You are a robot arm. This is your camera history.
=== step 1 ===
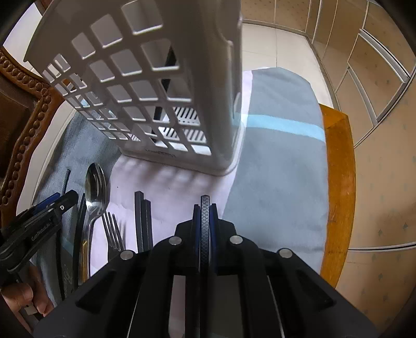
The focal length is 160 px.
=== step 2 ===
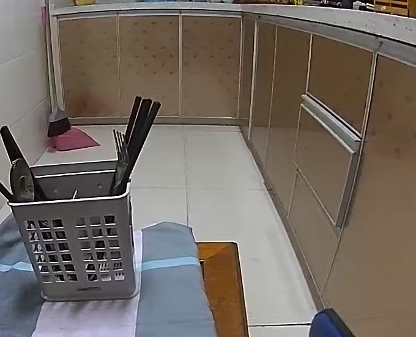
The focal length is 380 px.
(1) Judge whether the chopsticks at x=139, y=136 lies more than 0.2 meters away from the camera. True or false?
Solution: True.
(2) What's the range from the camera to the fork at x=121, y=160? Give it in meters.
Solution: 0.449
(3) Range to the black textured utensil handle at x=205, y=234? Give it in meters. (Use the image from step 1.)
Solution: 0.117
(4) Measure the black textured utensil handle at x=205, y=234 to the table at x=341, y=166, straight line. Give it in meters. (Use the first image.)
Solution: 0.153
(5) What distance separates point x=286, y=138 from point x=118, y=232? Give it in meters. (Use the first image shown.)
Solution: 0.184
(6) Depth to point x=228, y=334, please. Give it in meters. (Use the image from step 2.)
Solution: 0.420
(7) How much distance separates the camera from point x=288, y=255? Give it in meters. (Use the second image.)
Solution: 1.248
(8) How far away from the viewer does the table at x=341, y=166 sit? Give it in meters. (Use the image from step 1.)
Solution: 0.124
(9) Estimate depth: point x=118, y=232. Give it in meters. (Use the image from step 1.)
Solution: 0.134
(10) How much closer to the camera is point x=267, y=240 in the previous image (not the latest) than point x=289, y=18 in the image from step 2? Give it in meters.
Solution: 1.174
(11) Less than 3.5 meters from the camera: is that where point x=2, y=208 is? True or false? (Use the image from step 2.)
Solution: True.
